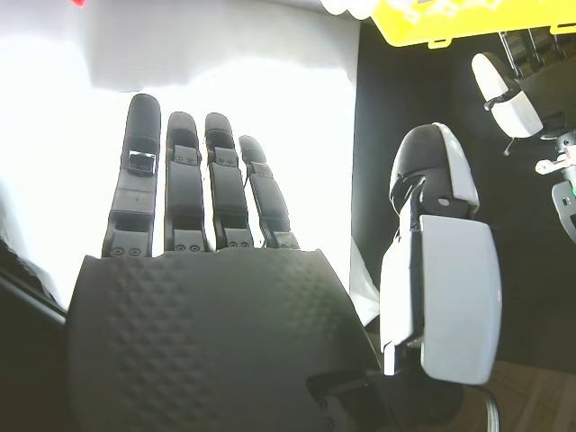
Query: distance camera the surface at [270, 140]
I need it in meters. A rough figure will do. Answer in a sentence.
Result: The surface at [270, 140] is at a depth of 0.46 metres.
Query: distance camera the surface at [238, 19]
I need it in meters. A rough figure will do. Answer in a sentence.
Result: The surface at [238, 19] is at a depth of 0.39 metres.
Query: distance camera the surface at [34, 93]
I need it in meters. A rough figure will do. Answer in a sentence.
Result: The surface at [34, 93] is at a depth of 0.29 metres.
